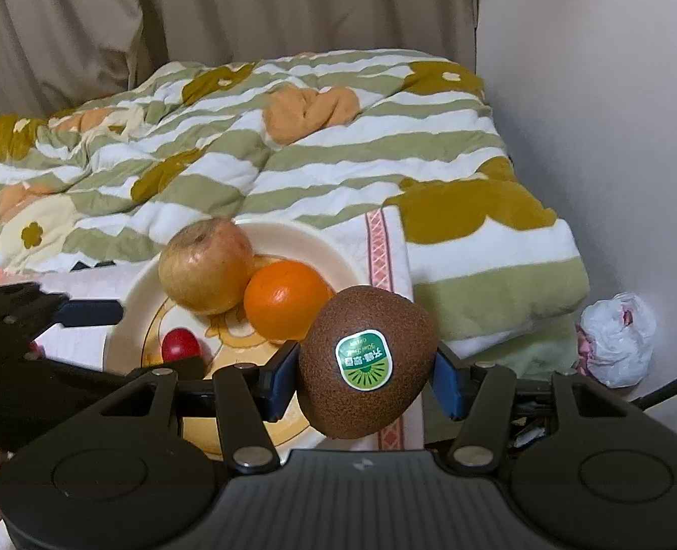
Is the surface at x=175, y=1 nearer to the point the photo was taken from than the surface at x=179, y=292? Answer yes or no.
no
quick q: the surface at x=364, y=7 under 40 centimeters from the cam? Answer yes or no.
no
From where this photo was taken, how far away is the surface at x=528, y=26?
65.7 centimeters
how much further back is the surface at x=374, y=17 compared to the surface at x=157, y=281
79.7 centimeters
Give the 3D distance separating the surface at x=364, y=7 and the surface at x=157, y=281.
121.3 centimeters
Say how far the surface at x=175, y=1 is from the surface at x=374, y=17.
70.3 centimeters
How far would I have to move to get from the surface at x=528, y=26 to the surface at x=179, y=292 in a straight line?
91.0 centimeters
